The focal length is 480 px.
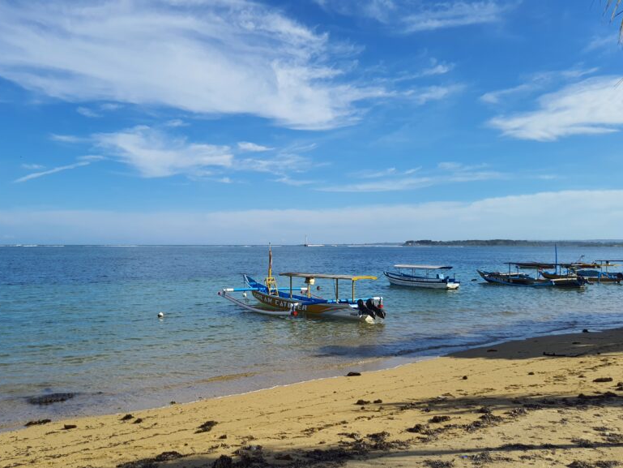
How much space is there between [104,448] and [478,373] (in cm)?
924

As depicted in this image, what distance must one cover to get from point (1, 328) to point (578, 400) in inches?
908

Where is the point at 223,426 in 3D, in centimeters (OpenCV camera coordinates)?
(-157, 340, 834)

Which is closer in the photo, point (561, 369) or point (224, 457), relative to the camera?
point (224, 457)

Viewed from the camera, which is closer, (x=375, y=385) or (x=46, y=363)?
(x=375, y=385)

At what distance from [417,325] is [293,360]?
10017 millimetres

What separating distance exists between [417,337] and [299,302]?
7.88m

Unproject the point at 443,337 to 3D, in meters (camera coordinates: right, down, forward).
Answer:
(5.56, 4.37, 20.73)

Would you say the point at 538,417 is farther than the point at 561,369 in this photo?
No

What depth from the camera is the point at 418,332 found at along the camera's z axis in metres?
21.9

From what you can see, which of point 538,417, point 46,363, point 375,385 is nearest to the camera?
point 538,417

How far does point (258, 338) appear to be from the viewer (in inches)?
797

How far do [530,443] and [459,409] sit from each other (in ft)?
7.68

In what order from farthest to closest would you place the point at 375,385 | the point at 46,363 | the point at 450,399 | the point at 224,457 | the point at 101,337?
the point at 101,337 > the point at 46,363 > the point at 375,385 > the point at 450,399 > the point at 224,457

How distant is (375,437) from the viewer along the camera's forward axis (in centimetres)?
697

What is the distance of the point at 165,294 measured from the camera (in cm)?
3759

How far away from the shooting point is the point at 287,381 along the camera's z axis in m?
13.0

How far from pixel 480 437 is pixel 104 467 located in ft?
17.0

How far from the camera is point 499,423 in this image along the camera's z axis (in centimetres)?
736

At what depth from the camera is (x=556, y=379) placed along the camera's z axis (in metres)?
11.0

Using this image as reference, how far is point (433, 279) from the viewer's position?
150 feet

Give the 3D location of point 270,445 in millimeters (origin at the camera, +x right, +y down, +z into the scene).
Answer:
(-593, 3046, 6830)

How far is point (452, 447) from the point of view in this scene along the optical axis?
6.27 m
